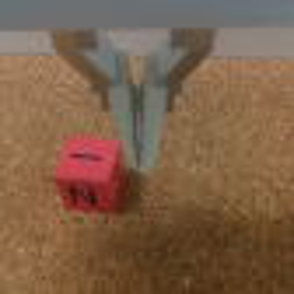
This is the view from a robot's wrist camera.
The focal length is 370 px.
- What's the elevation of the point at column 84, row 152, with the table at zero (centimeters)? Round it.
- It's 4 centimeters up.
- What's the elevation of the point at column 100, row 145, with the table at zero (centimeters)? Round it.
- Its height is 4 centimeters.
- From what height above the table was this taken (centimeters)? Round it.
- It's 21 centimeters up.
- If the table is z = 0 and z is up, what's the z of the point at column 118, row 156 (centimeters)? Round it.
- Its height is 3 centimeters.
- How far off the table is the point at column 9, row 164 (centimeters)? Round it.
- It's 0 centimeters up.
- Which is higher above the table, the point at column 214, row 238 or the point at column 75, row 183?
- It's the point at column 75, row 183.
